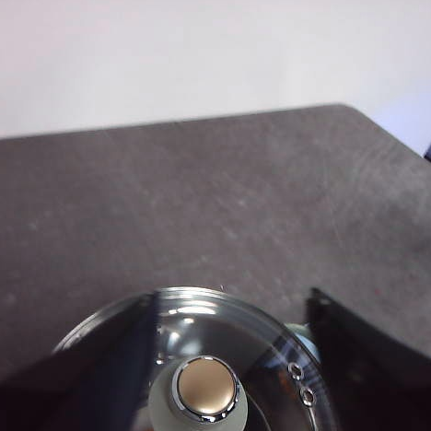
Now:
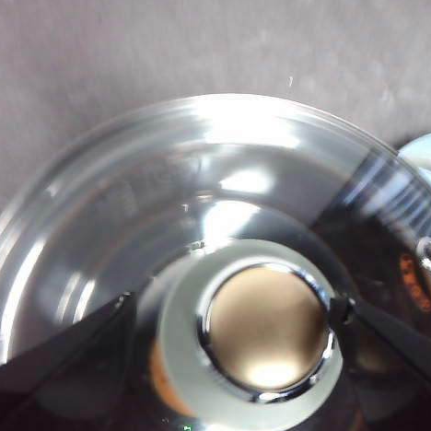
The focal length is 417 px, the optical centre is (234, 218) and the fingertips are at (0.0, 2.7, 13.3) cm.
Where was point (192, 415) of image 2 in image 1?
out of view
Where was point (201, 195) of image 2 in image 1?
[167, 355]
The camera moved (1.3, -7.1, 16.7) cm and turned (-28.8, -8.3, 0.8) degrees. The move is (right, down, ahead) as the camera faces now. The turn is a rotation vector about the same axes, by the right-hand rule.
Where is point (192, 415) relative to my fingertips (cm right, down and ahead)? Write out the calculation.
Same point in image 1: out of view, so can't triangulate
Depth ~ 15.5 cm
Right of the camera = (x - centre x) * depth / focal length = (192 - 234) * 15.5 / 417 = -1.6 cm
Down from the camera = (y - centre y) * depth / focal length = (415 - 218) * 15.5 / 417 = 7.3 cm
From the fingertips = (right, down, depth) - fingertips = (-1.6, 7.3, 15.5) - (0.0, 2.7, 13.3) = (-1.6, 4.6, 2.2) cm
Between the fingers? no
